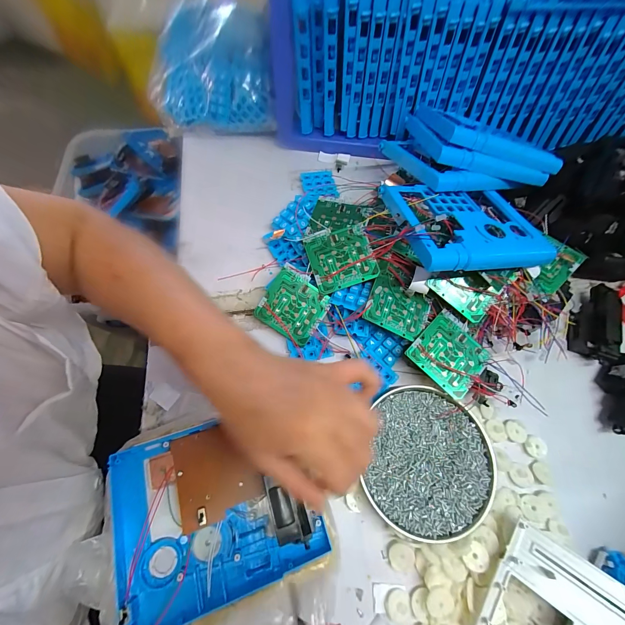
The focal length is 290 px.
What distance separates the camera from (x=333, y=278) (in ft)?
1.097

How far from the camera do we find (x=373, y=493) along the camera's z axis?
11.13 inches

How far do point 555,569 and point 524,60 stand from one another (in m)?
0.569

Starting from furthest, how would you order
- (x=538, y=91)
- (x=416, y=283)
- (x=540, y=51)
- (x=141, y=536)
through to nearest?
(x=538, y=91) > (x=540, y=51) > (x=416, y=283) > (x=141, y=536)

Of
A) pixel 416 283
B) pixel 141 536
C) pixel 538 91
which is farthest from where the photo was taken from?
pixel 538 91

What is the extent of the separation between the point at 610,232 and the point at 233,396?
0.477m

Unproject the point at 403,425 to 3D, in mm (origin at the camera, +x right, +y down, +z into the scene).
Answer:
(98, 122, 313)

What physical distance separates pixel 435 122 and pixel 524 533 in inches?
20.54

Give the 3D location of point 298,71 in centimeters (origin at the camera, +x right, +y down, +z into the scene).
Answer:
(-1.8, -32.9, 39.5)

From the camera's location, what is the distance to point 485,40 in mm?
362

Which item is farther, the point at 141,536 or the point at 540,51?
the point at 540,51

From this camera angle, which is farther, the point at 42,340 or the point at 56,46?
the point at 56,46

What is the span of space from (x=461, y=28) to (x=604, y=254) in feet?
1.095

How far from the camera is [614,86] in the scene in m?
0.391

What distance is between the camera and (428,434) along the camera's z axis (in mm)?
310

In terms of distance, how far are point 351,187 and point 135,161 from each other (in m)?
0.722

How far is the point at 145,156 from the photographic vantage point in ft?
2.589

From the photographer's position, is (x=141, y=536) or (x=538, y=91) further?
(x=538, y=91)

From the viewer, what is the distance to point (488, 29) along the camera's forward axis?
35.1cm

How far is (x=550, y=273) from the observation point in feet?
1.131

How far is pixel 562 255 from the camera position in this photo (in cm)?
34.4

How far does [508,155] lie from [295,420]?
1.325 feet

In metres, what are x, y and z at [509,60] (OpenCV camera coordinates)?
(0.257, -0.329, 0.378)
